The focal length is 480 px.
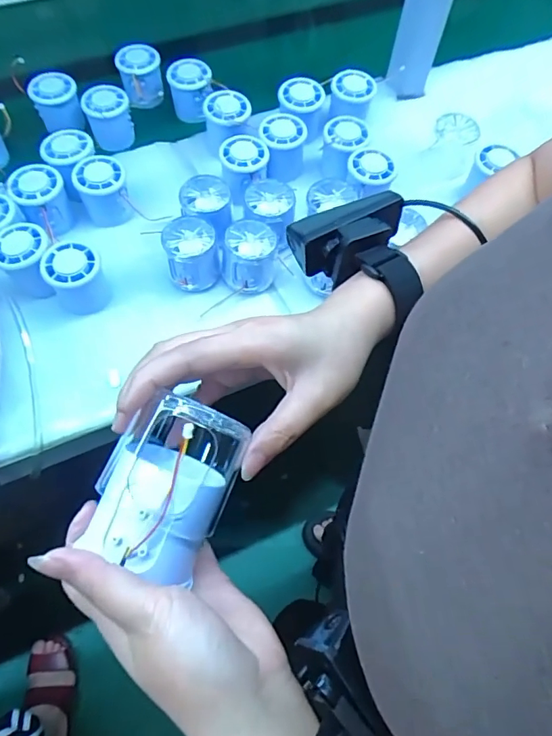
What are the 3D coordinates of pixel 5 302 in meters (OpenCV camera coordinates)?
(-0.279, -0.067, 0.500)

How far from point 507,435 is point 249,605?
14.6 cm

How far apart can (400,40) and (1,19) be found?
0.64 m

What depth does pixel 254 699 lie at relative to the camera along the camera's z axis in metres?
0.18

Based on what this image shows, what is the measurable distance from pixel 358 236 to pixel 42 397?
36.3 centimetres

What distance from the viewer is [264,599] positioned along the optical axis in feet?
3.32

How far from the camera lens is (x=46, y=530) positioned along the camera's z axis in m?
1.01

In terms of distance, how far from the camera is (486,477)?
0.14 meters

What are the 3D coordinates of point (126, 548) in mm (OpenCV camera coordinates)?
(-63, 77, 206)

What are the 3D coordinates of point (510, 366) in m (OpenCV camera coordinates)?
(0.076, -0.001, 0.157)

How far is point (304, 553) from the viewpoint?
1.07 metres

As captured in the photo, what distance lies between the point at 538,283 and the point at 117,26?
3.158ft

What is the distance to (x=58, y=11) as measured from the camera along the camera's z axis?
79.3 centimetres

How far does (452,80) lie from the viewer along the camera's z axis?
2.276ft

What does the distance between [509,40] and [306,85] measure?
681 millimetres

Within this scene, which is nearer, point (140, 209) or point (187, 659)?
point (187, 659)

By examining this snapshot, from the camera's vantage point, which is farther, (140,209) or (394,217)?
(140,209)

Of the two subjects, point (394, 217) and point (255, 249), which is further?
point (255, 249)

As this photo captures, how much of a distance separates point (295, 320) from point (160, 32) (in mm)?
892

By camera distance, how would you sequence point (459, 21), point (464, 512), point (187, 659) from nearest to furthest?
point (464, 512) < point (187, 659) < point (459, 21)

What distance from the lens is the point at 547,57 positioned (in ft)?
2.40

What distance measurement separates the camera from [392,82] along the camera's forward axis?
0.65 m

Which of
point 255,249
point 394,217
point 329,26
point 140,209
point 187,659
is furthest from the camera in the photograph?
point 329,26
